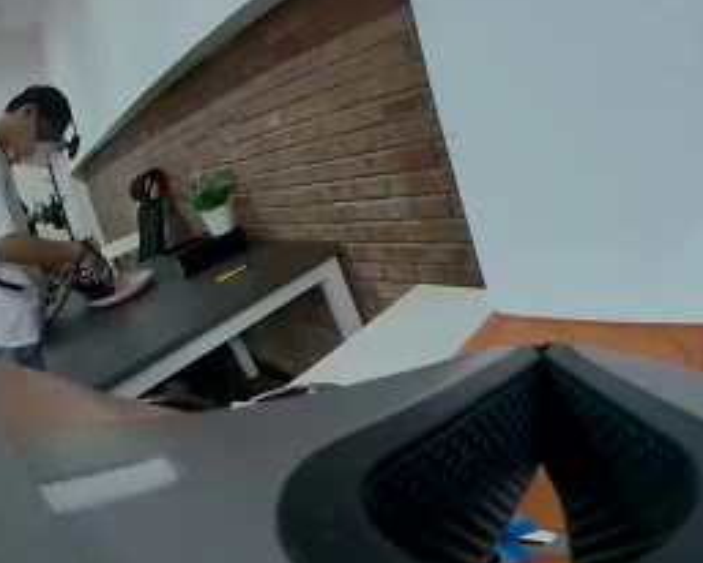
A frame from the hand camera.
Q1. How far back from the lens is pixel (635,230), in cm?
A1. 42

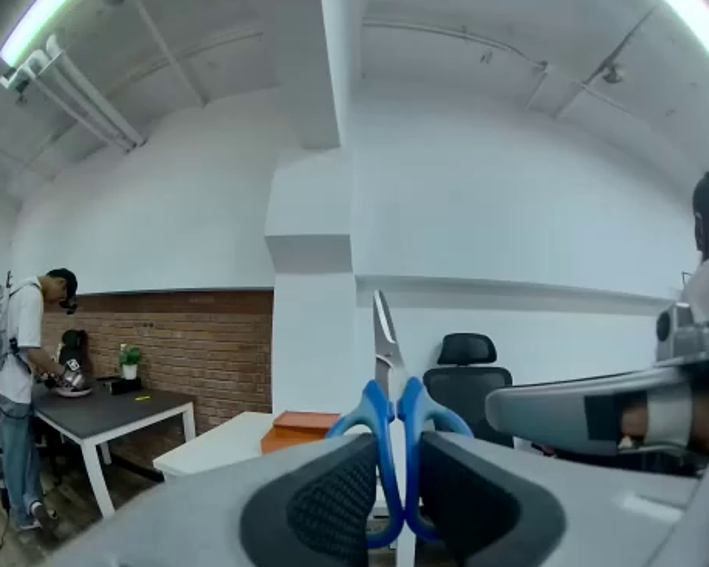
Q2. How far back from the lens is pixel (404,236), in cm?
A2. 120

